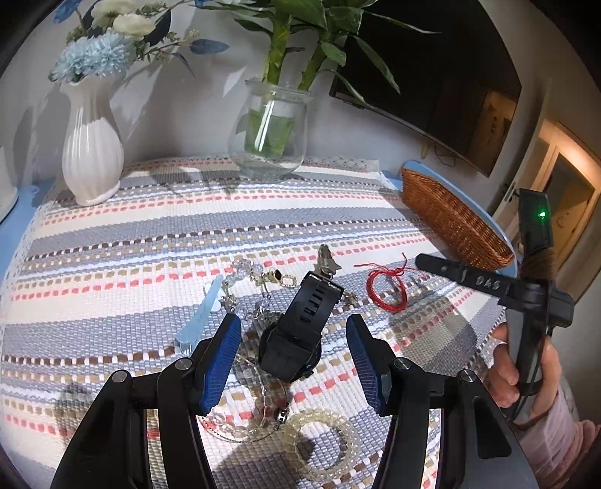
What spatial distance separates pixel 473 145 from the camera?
55.0 cm

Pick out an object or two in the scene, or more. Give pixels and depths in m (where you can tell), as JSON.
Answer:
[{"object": "key", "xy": [327, 260], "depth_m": 0.246}, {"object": "white vase", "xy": [92, 151]}, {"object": "crystal necklace", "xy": [248, 278]}, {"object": "black watch", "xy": [301, 324], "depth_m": 0.119}, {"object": "pale blue clip", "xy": [201, 316], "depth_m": 0.162}, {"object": "clear bead bracelet", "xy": [323, 440]}]

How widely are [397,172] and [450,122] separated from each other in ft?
0.821

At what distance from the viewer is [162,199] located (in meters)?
0.259

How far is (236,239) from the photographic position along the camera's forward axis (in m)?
0.241

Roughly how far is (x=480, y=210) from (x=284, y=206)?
474 mm

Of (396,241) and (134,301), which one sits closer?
(134,301)

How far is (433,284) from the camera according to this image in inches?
10.74

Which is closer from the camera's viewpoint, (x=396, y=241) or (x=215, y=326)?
(x=215, y=326)

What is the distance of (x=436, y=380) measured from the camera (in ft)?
0.212

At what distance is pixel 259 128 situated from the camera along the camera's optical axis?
0.299 m

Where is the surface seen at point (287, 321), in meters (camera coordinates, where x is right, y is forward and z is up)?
(-0.004, 0.119, -0.034)

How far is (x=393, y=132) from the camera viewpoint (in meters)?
0.537

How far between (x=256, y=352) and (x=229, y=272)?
0.265 ft

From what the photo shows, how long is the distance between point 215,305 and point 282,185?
0.240m

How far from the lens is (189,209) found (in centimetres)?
26.0

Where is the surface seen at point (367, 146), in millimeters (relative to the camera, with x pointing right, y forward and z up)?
(189, 541, 291)

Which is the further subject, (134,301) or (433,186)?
(433,186)
